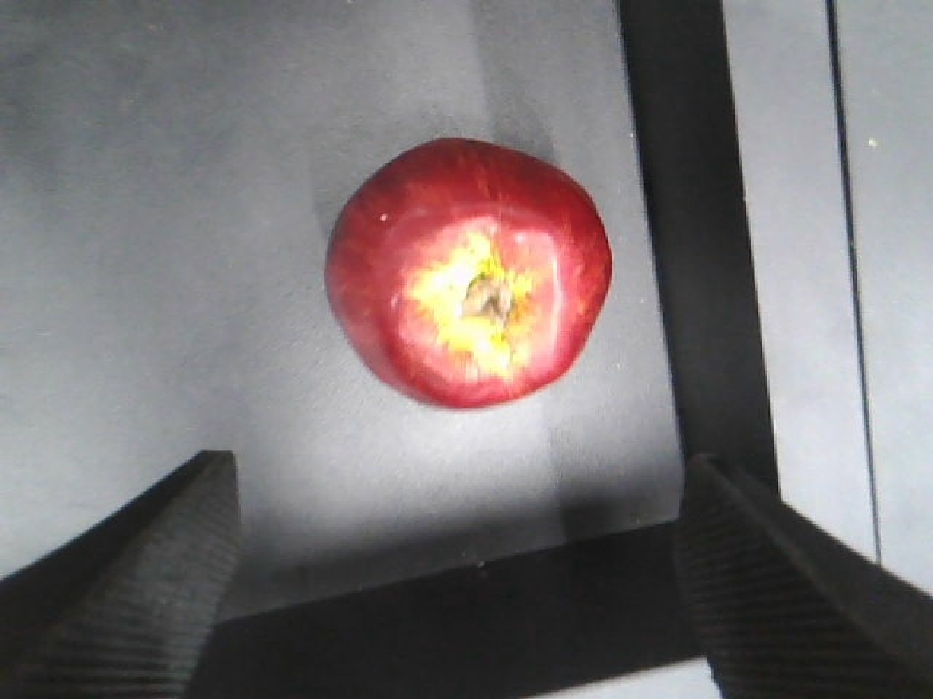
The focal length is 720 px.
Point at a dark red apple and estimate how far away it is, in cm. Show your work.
Location: (468, 273)
Endpoints: (340, 217), (589, 329)
Size in pixels = sqrt((589 - 340)^2 + (329 - 217)^2) = 273 px
Actual size: about 6.9 cm
Distance from the camera = focal length * actual size / size in pixels = 720 * 6.9 / 273 = 18.2 cm
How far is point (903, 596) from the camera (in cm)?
8.0
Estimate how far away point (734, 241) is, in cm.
19.2
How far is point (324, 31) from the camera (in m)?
0.225
